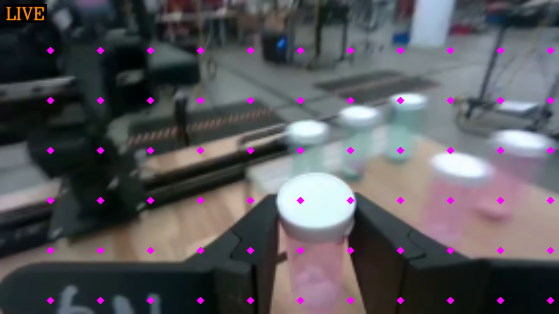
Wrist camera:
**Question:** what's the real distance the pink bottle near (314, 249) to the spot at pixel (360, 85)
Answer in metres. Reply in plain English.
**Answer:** Roughly 3.75m.

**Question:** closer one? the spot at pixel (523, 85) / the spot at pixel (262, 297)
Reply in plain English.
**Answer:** The spot at pixel (262, 297), it seems.

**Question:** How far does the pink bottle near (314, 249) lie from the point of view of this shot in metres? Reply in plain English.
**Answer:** About 0.09m.

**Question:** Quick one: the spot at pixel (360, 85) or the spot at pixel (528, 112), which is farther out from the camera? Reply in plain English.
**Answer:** The spot at pixel (360, 85) is further away.

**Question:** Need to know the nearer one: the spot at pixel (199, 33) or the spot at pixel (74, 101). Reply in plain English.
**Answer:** It looks like the spot at pixel (74, 101) is nearer.

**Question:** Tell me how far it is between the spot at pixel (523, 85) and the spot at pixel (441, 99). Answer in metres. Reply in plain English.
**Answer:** 0.83m or so.

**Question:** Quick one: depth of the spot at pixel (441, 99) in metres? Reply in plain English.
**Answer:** 3.07m.

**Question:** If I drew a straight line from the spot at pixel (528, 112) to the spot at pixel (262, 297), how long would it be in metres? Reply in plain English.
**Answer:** Around 3.17m, point to point.

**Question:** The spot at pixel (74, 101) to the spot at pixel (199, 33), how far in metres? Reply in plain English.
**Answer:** It's about 5.27m.

